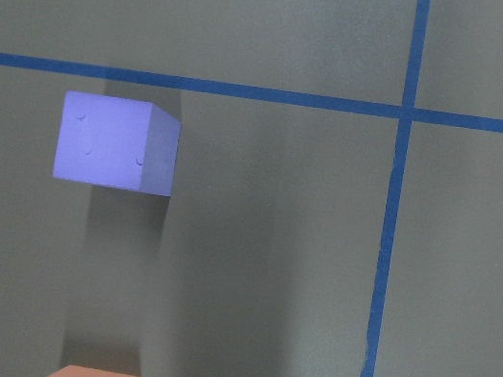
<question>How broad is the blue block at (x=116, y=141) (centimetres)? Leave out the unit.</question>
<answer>8.1</answer>
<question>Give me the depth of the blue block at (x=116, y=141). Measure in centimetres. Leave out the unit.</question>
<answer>29.8</answer>
